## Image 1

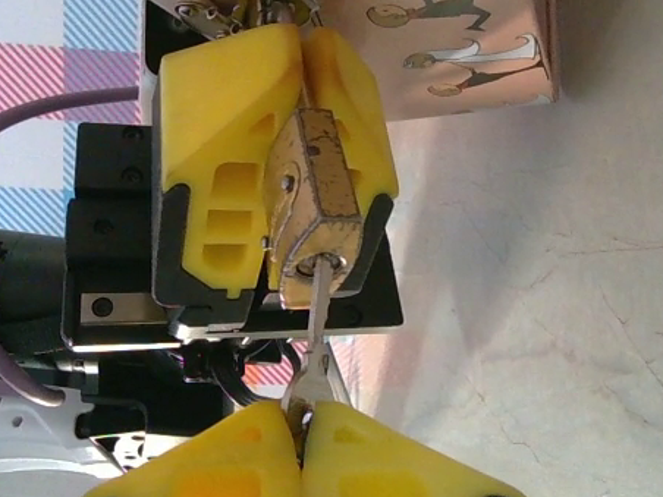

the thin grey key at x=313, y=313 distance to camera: 10 cm.
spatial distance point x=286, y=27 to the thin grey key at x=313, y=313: 5 cm.
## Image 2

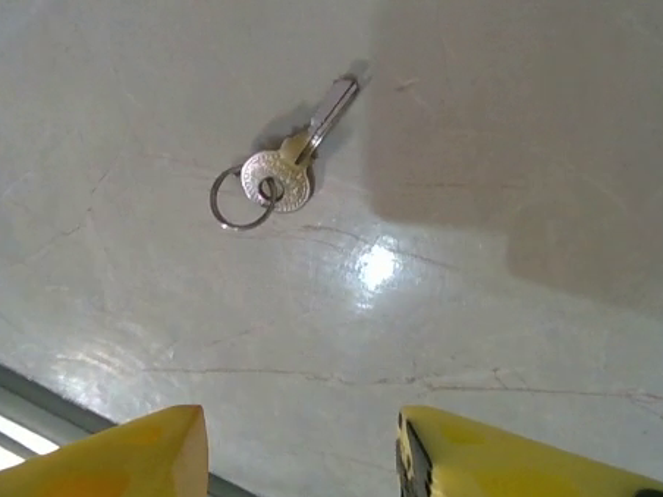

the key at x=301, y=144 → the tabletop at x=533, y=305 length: 6 cm.
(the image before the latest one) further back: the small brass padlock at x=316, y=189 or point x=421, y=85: Point x=421, y=85.
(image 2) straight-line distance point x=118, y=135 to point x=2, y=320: 9 cm.
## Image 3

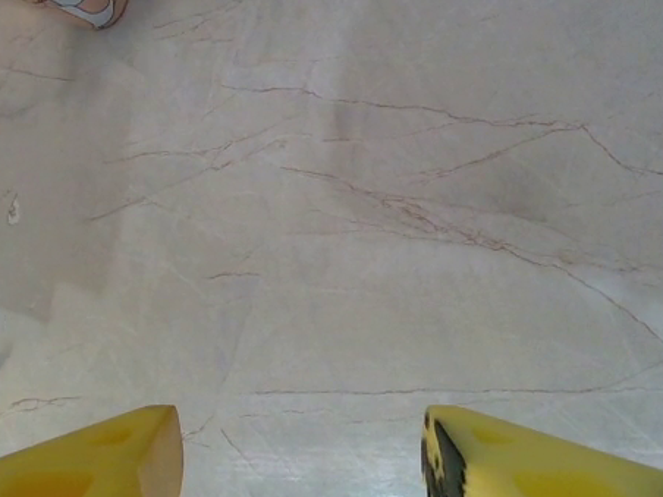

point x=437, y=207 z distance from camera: 16 cm.
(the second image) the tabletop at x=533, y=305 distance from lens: 12 cm.
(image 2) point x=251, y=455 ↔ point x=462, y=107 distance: 11 cm.
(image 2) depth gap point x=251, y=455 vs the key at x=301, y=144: 5 cm.
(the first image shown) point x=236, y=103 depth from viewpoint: 11 cm.
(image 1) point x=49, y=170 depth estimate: 69 cm.
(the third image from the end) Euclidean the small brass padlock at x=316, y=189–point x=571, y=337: 15 cm.
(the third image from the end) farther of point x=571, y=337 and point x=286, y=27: Point x=571, y=337.
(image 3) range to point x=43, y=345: 20 cm.
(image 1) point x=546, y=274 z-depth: 23 cm.
